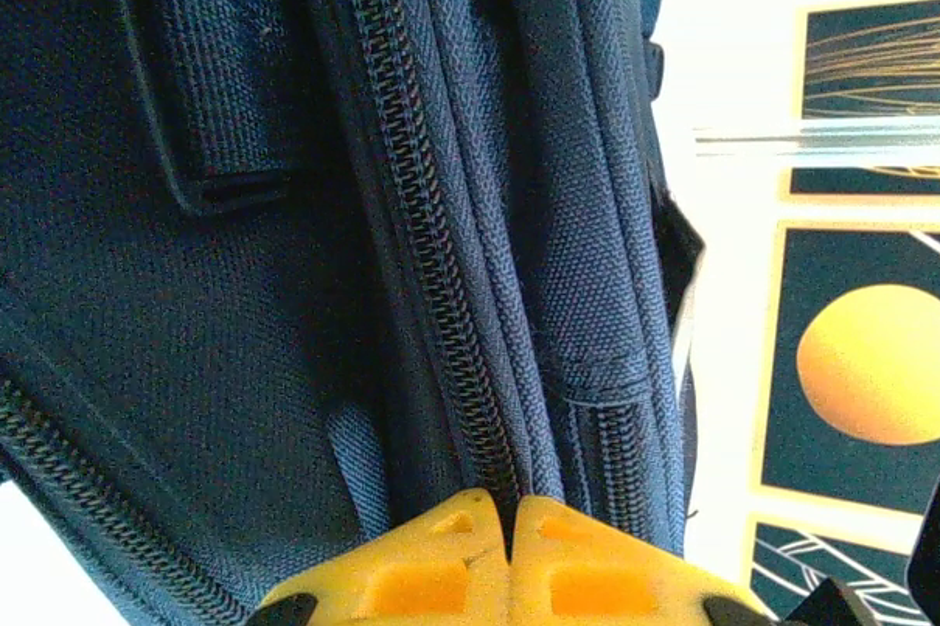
I'm trying to aim at the zipper located at x=67, y=477 — tell me the sideways and up/down shift. Report lengths in cm.
=> left: 6.2; up: 1.2
I'm trying to aim at the bag located at x=339, y=218 — tell me the sideways and up/down shift. Report lengths in cm.
=> left: 2.8; up: 3.9
Depth estimate for the zipper located at x=67, y=477, please. Report lengths in cm. Number only.
=> 8.7
What's the approach-axis offset to the bag located at x=339, y=218 from the fingertips (cm)? Number only.
=> 3.2
